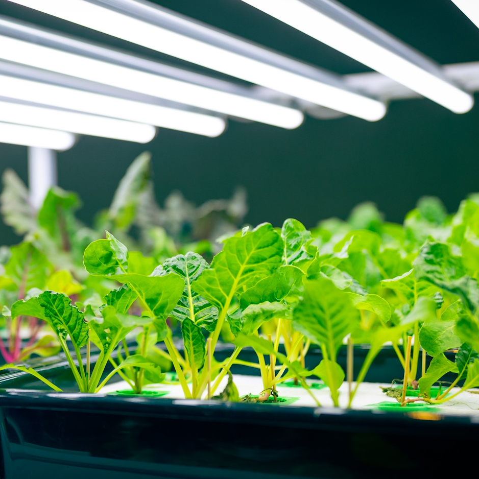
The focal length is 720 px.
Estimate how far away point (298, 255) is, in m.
0.626
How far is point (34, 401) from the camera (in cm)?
55.6
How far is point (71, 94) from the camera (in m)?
0.845
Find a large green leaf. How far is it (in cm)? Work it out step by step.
Position in the image: (241, 265)
Opposite edges: (205, 297), (277, 233)
Size in the image = √((277 - 205)² + (297 - 233)²) = 96 px
True size ≈ 7.9 cm
Distance from the camera = focal length · true size / size in the image = 720 · 7.9 / 96 = 59.2 cm
